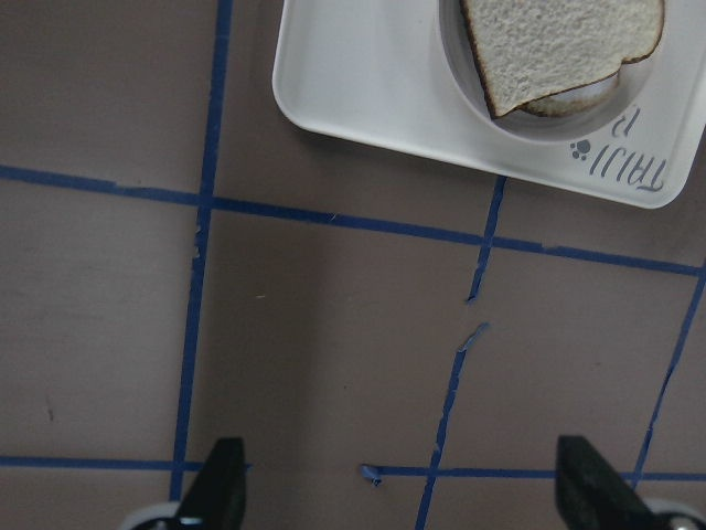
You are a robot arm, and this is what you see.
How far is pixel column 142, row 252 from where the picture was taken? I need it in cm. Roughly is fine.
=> 39
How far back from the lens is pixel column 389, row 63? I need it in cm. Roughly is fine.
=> 39
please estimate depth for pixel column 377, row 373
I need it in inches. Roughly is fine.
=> 18
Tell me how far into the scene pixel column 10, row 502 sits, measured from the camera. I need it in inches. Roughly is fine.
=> 17
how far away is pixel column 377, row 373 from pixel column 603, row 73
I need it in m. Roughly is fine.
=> 0.30
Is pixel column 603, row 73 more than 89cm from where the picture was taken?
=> no
